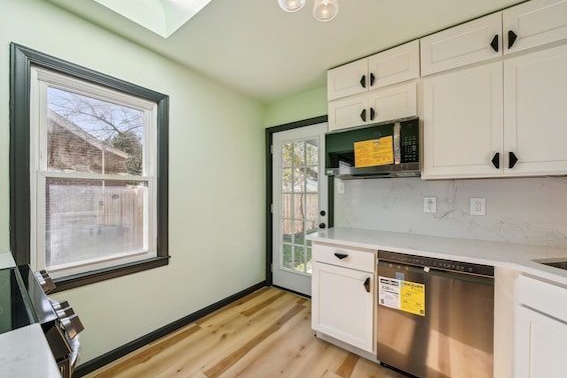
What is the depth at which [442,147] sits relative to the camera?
1708 millimetres

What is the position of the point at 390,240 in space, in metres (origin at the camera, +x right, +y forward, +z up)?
(0.82, 1.83, -0.39)

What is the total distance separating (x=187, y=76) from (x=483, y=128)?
2453 mm

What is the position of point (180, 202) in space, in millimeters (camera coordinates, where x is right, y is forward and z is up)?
(-957, 2259, -123)

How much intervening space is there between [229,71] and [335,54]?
1011 mm

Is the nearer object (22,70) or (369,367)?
(22,70)

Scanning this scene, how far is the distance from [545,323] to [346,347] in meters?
1.26

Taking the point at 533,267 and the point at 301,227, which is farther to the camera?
the point at 301,227

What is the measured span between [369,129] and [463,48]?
0.79 m

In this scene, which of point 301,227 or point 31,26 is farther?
point 301,227

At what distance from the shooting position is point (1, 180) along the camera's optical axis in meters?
1.39

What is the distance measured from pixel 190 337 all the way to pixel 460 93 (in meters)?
2.84

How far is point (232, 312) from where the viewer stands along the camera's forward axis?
98.5 inches

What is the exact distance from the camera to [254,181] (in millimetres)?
3059

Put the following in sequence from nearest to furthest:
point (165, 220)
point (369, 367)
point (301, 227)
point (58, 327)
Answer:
point (58, 327) < point (369, 367) < point (165, 220) < point (301, 227)

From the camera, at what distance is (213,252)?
255cm

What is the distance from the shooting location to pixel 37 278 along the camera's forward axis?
3.71 ft

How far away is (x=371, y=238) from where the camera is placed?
190 cm

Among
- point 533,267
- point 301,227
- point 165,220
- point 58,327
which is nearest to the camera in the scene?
point 58,327

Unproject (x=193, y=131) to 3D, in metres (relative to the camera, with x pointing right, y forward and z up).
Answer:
(-0.87, 2.36, 0.57)

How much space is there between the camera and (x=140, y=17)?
5.61 ft

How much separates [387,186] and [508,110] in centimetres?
98

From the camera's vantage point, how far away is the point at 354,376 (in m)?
1.66
